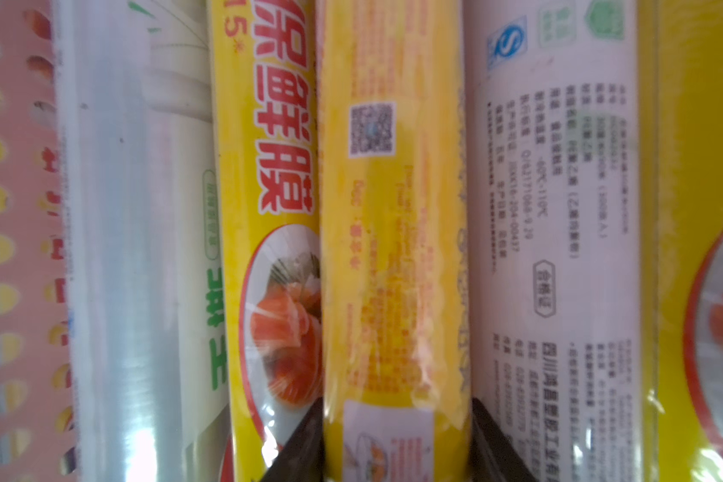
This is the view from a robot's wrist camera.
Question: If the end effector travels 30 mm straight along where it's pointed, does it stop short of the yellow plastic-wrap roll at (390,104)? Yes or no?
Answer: no

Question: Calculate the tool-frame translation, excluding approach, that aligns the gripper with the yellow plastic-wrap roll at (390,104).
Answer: 1 mm left; 87 mm up

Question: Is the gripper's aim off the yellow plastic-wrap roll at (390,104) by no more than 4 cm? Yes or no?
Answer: no

